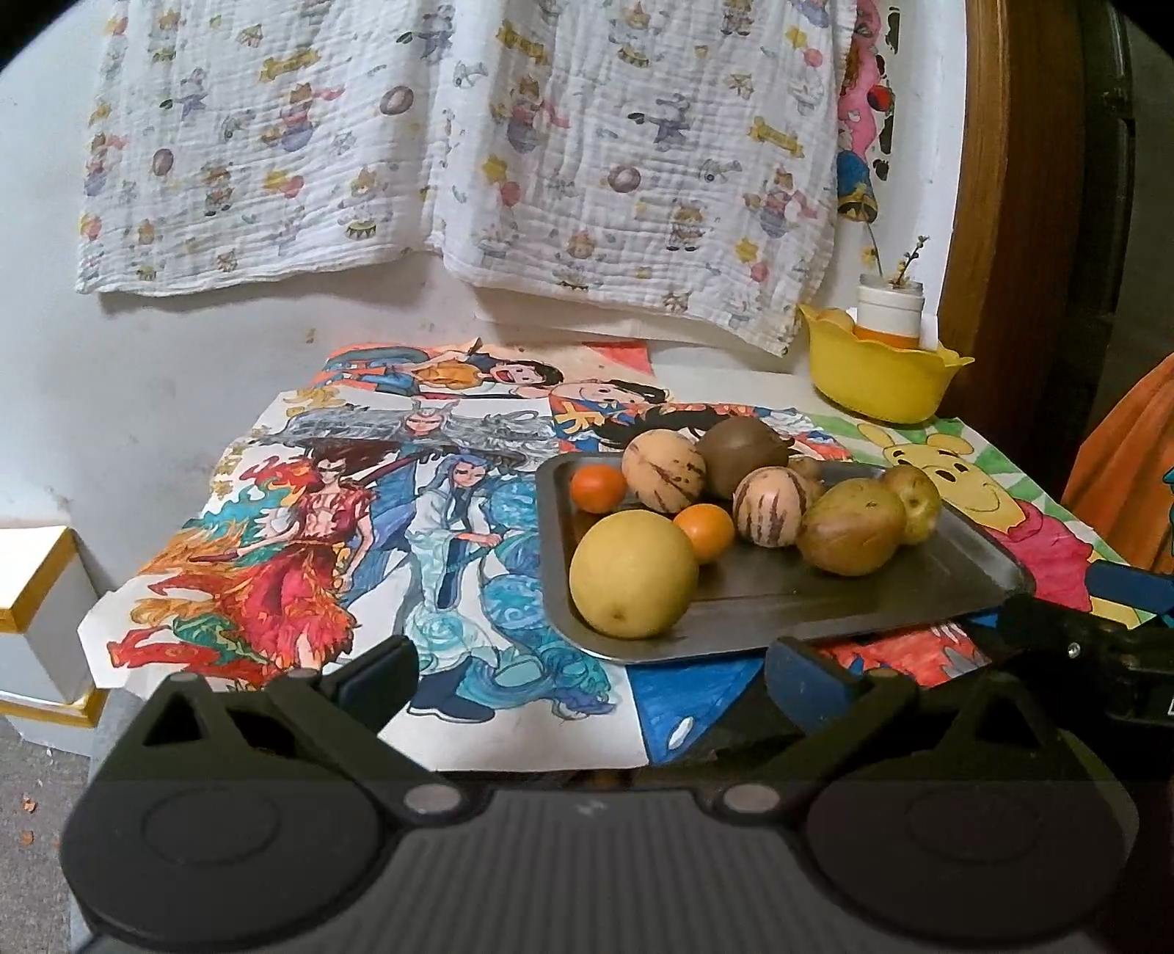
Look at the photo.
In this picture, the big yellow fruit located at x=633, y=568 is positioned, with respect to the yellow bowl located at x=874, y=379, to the left.
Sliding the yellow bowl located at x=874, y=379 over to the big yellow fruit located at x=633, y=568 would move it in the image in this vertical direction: down.
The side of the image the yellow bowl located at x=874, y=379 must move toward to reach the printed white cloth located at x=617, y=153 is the left.
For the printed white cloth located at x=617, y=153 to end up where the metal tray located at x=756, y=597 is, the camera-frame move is 2.3 inches right, 16.8 inches down and 8.7 inches back.
